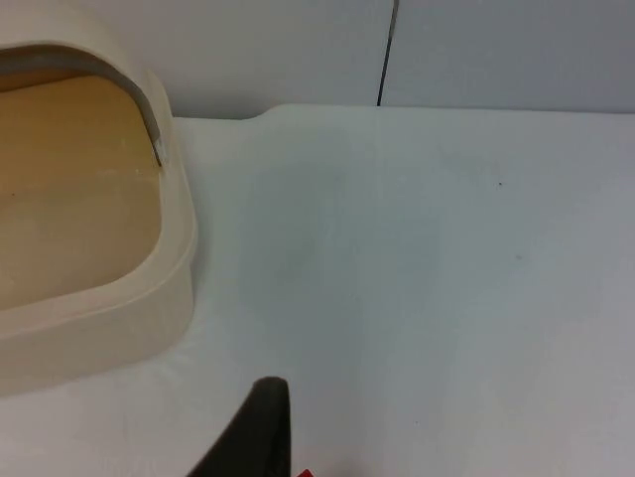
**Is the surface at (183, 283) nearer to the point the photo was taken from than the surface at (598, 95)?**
Yep

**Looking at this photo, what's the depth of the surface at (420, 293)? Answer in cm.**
58.1

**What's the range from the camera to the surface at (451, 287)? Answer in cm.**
58.6

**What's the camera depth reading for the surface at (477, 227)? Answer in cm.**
62.6

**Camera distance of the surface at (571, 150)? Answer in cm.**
69.0

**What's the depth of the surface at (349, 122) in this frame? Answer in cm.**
70.1

